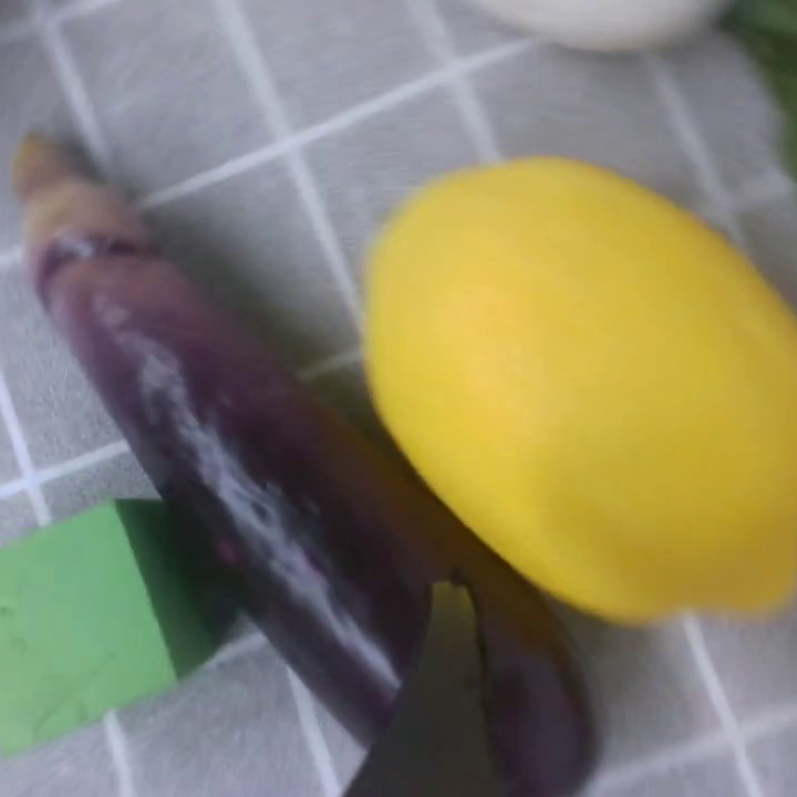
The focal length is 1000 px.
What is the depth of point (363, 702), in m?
0.170
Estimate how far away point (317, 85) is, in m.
0.224
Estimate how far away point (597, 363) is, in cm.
15.4
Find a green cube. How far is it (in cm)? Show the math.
Position in the image: (76, 612)
Edge pixels: (42, 529), (112, 708)
Span in the image = sqrt((112 - 42)^2 + (708 - 529)^2) = 192 px
Actual span: about 3.4 cm
Distance = focal length * actual span / span in the image = 1000 * 3.4 / 192 = 17.7 cm
